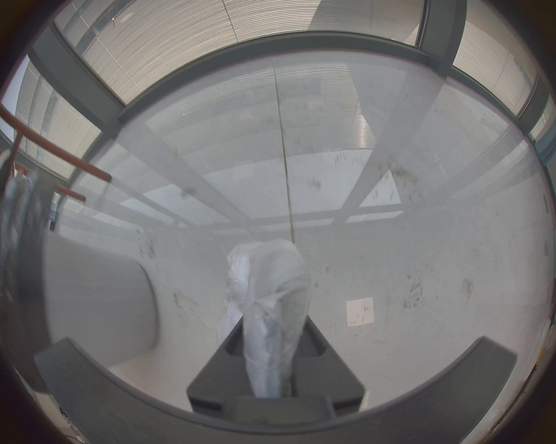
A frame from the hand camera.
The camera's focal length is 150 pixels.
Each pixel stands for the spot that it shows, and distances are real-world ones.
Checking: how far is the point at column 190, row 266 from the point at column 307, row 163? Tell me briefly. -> About 234 millimeters.
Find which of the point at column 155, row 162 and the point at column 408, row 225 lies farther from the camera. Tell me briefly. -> The more distant is the point at column 155, row 162.
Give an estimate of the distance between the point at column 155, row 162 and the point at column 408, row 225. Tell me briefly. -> approx 483 millimeters
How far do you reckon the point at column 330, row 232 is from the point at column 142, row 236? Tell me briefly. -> roughly 338 millimeters
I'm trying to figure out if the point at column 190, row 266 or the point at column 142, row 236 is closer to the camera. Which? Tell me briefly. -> Looks like the point at column 190, row 266.
